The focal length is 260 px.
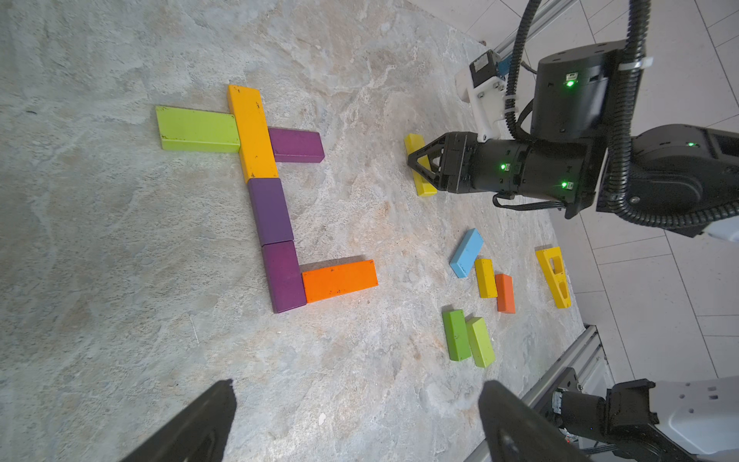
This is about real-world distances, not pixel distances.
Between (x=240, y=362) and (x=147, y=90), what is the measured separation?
0.744ft

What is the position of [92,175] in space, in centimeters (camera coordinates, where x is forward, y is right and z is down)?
(18.6, -19.3, -4.6)

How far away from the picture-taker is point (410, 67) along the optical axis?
0.439 meters

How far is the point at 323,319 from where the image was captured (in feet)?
0.846

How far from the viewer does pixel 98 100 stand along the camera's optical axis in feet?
0.650

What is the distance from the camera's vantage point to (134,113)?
0.209 m

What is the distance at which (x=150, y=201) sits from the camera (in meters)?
0.202

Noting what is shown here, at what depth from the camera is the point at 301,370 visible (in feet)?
0.773

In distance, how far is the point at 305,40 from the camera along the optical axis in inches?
12.83

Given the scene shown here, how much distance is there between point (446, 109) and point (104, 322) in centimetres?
52.8

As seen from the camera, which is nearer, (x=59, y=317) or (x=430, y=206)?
(x=59, y=317)

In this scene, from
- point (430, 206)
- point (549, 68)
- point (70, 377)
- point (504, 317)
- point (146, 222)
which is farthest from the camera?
point (504, 317)

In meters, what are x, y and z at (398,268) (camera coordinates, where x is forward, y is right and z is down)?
(0.326, 0.050, 0.031)

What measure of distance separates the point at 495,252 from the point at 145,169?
49.1 cm

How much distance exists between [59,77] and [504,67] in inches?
16.59

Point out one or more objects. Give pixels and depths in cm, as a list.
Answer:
- yellow block (425, 186): 37.3 cm

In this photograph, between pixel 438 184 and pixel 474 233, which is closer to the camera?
pixel 438 184

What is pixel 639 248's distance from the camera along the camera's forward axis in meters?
0.559
